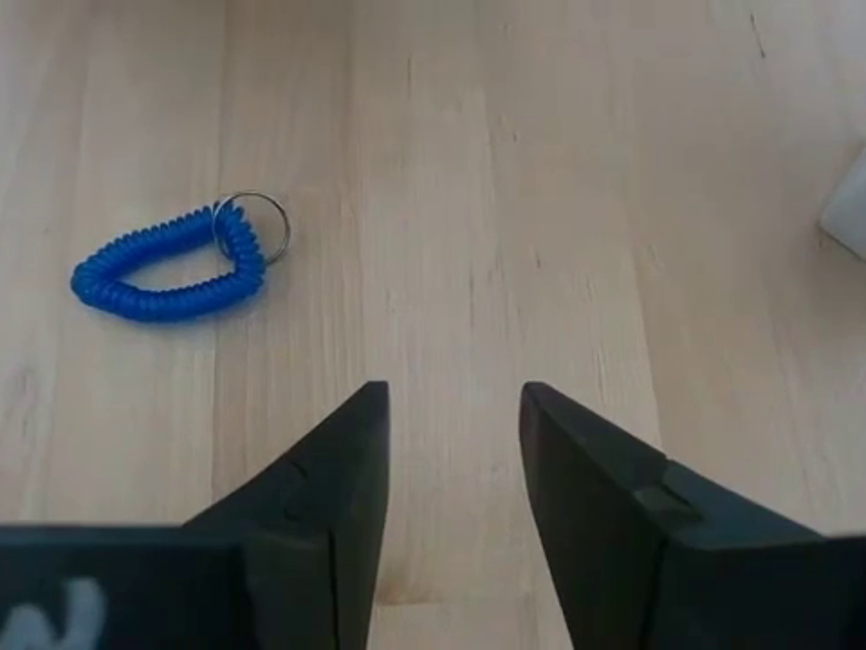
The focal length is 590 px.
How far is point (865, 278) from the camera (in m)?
0.209
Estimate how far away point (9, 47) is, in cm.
20.2
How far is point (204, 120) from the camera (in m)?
0.202
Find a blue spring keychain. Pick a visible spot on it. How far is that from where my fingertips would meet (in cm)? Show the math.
Where the fingertips would meet: pixel (455, 425), depth: about 10.9 cm
Blue spring keychain: pixel (215, 222), depth: about 18.5 cm
Forward = object depth - fingertip depth = 18.5 - 10.9 = 7.6 cm
Right of the fingertips: about -6.8 cm
Down from the fingertips: about -5.1 cm
Straight-line distance = sqrt(forward^2 + right^2 + down^2) = sqrt(7.6^2 + (-6.8)^2 + (-5.1)^2) = 11.4 cm
